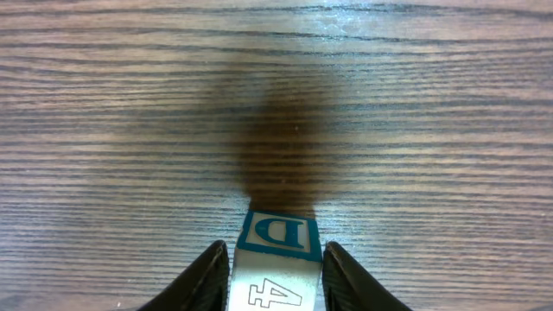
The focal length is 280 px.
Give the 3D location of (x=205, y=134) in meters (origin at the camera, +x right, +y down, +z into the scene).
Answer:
(-0.028, -0.008, 0.114)

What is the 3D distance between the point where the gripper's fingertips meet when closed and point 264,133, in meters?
0.05

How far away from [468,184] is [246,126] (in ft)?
0.30

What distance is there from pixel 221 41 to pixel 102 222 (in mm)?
97

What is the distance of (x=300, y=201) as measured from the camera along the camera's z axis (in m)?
0.12

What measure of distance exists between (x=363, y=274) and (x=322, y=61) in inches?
2.88

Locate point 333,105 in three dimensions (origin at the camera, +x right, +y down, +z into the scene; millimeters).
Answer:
(23, -19, 108)

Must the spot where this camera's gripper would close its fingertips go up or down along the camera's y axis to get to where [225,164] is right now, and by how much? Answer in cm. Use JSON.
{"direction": "up", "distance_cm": 3.1}

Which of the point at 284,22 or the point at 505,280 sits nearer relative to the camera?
the point at 284,22

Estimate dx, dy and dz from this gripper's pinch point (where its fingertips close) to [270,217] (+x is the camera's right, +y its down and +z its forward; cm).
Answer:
(-0.1, -0.9, 2.0)

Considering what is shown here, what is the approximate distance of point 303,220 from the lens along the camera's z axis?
11.5 centimetres

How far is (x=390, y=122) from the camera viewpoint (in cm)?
10.8

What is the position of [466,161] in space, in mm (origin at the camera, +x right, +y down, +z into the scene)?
(76, 3, 110)

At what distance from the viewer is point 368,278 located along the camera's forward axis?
0.220ft

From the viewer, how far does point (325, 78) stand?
0.10 meters

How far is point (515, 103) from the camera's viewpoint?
10.4 centimetres

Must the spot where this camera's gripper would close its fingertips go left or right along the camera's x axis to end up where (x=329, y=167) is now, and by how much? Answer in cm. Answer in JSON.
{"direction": "right", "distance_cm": 2.3}

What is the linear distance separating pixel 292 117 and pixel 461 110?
0.211ft

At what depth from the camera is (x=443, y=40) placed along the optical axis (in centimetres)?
10.0

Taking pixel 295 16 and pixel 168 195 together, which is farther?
pixel 168 195

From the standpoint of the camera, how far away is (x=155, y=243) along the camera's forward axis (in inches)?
5.04

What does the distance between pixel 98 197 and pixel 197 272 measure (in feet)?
0.27

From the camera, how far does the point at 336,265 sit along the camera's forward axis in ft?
0.25

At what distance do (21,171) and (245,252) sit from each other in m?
0.11
